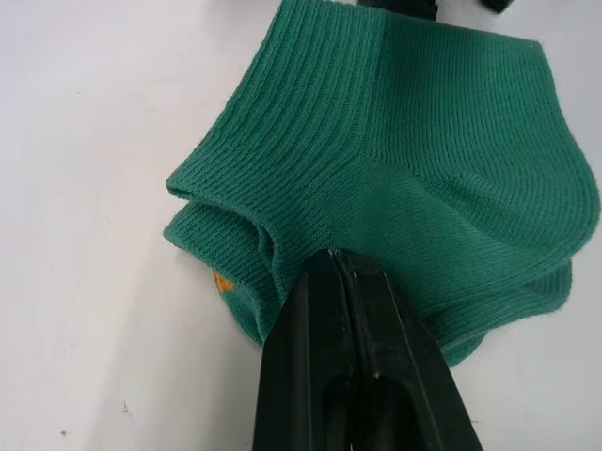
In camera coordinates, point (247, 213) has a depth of 8.9 centimeters.
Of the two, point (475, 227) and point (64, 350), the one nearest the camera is point (475, 227).
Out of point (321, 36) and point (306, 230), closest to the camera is point (306, 230).
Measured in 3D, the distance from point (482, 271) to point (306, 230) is 4.1 centimeters.
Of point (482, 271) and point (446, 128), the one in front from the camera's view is point (482, 271).
